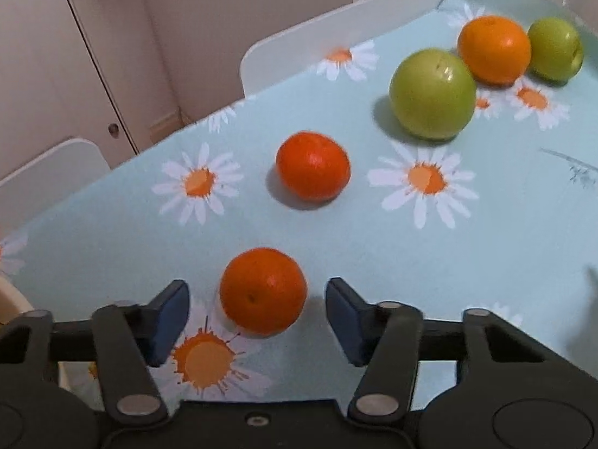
After turning the picture upside down, would the green apple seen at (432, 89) end up nearer the bottom edge than the orange seen at (263, 288)? Format: JSON
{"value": "yes"}

Would pulling the orange seen at (263, 288) toward the green apple mean dragging it to the left in the image? Format: JSON
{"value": "no"}

Suppose the orange seen at (263, 288) was accidentally set down in the green apple's spot. To return it, should it go right or left in this view? Format: JSON
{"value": "left"}

